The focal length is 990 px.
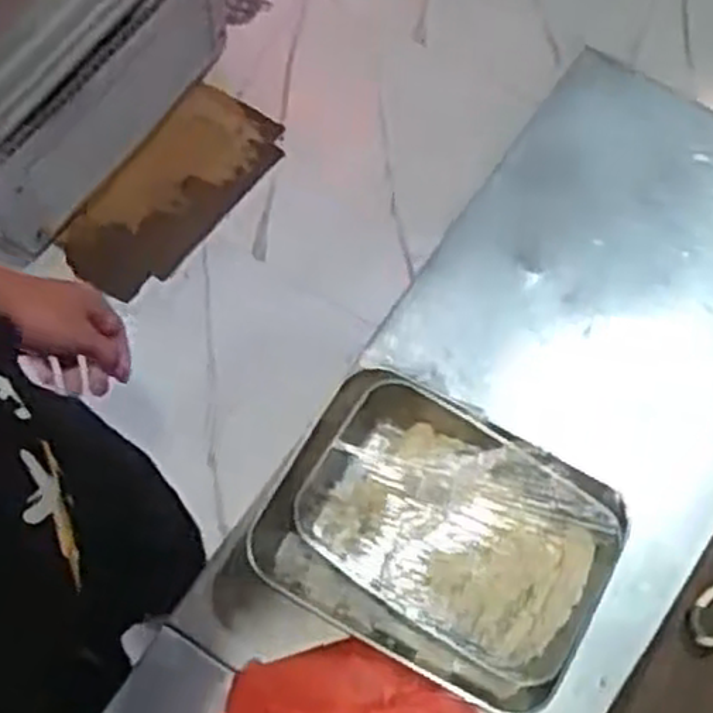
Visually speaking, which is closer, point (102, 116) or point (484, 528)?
point (484, 528)

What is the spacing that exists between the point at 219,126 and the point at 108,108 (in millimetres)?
251

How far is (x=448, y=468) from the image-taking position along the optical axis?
758mm

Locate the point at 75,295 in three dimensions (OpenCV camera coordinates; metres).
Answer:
(-0.216, -0.046, 0.758)

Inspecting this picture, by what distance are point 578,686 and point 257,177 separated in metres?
1.458

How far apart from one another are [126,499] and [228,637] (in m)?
0.184

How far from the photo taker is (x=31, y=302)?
2.339 feet

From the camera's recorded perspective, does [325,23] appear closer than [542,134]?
No

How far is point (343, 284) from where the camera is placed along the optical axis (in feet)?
6.433

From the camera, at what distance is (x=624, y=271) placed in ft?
3.057

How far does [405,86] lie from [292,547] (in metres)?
1.604

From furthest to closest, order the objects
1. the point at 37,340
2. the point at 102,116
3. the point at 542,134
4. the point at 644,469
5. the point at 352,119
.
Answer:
the point at 352,119 → the point at 102,116 → the point at 542,134 → the point at 644,469 → the point at 37,340

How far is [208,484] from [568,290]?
3.336 ft

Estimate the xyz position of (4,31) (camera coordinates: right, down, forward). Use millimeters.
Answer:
(-523, -482, 1490)

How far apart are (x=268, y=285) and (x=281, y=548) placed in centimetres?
120.1

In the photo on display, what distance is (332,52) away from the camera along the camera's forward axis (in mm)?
2170

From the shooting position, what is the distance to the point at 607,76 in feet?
3.283

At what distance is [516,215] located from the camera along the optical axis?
3.023 feet

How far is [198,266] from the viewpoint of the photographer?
1.922 metres

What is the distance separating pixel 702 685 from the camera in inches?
28.21

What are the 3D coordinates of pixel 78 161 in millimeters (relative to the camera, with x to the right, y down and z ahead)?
(-518, -361, 1852)

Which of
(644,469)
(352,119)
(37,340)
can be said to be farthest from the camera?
(352,119)
